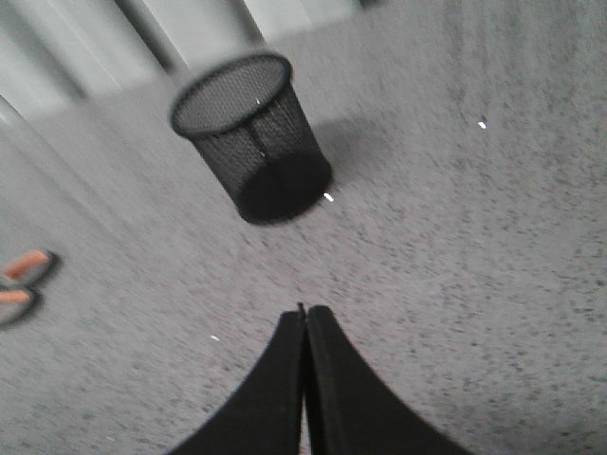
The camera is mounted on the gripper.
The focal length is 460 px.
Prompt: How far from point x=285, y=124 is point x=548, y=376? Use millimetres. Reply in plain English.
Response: distance from point x=548, y=376 to point x=285, y=124 is roughly 200 millimetres

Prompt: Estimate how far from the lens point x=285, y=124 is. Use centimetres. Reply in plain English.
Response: In camera coordinates, point x=285, y=124 has a depth of 29.8 centimetres.

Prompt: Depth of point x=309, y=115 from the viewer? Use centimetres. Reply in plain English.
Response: Seen from the camera, point x=309, y=115 lies at a depth of 42.4 centimetres.

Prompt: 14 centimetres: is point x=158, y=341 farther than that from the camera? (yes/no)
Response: yes

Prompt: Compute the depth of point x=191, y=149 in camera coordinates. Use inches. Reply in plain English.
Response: In camera coordinates, point x=191, y=149 has a depth of 18.4 inches.

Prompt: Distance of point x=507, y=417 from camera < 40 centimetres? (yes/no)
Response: yes

